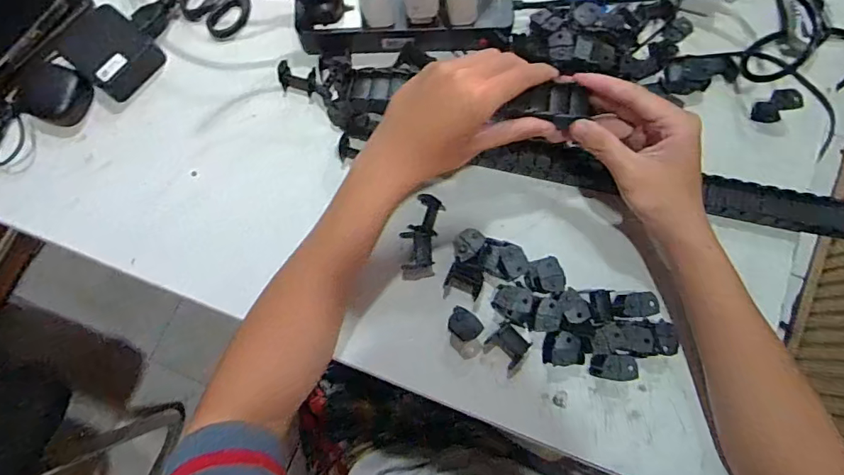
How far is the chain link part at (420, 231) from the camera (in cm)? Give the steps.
Opposite edges: (426, 193), (412, 280)
True span ≈ 7.5 cm
Apparent span = √((426 - 412)² + (280 - 193)²) = 88 px
Focal length ≈ 480 px
Distance = focal length · true span / apparent span = 480 · 7.5 / 88 = 40.9 cm
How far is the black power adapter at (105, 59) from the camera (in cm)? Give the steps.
Opposite edges: (75, 21), (147, 81)
True span ≈ 8.5 cm
Apparent span = √((147 - 75)² + (81 - 21)²) = 94 px
Distance = focal length · true span / apparent span = 480 · 8.5 / 94 = 43.4 cm
